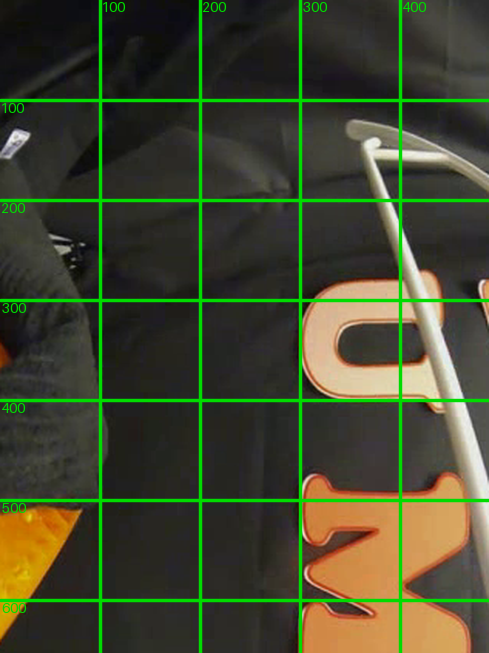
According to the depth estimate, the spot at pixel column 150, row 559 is 73.9 centimetres from the camera.
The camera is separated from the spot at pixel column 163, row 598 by 70.3 centimetres.
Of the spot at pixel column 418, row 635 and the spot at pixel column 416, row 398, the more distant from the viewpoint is the spot at pixel column 416, row 398.
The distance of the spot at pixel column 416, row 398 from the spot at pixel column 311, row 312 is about 29.7 centimetres.
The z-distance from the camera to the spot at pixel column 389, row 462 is 81.0 centimetres.
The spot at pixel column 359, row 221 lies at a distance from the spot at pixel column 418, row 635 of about 87.6 centimetres.
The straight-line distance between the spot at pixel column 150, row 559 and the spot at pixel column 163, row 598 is 6.9 centimetres.
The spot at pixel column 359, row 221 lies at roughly 109.6 centimetres from the camera.
